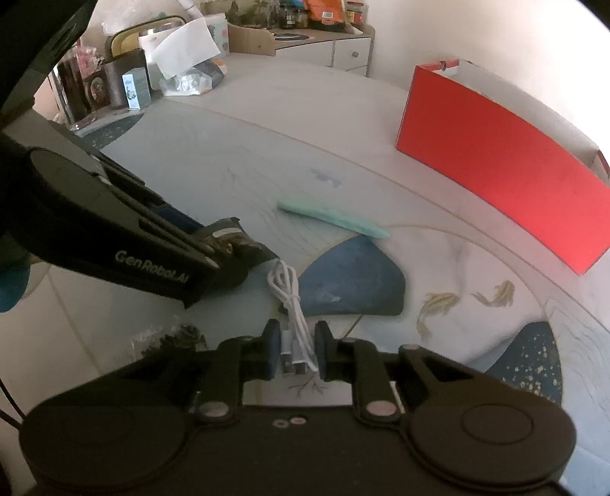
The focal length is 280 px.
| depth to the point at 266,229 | 22 centimetres. |
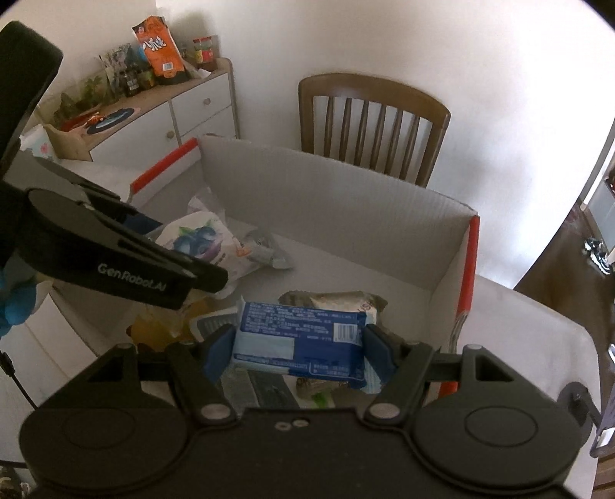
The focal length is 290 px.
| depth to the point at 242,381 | 16 centimetres. |
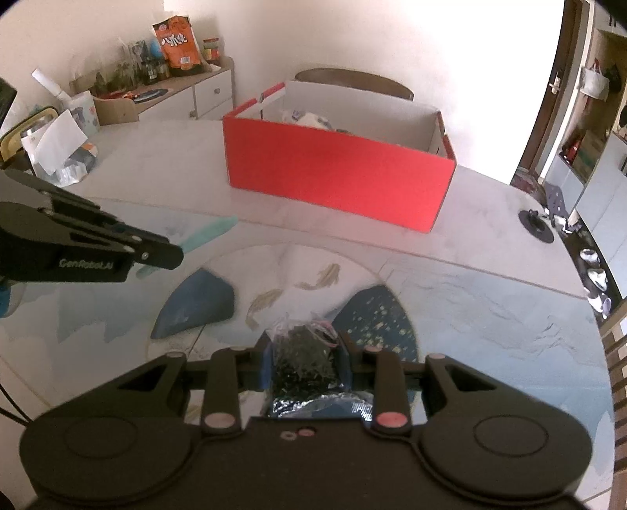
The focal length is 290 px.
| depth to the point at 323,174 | 33 centimetres. |
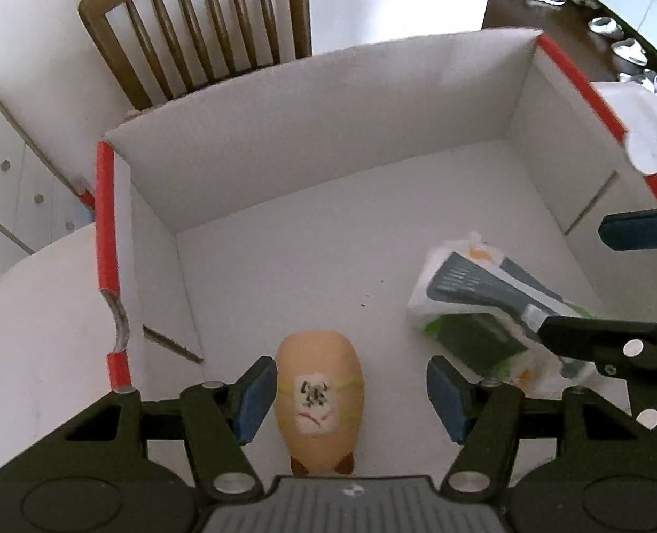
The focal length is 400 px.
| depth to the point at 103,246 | 16 centimetres. |
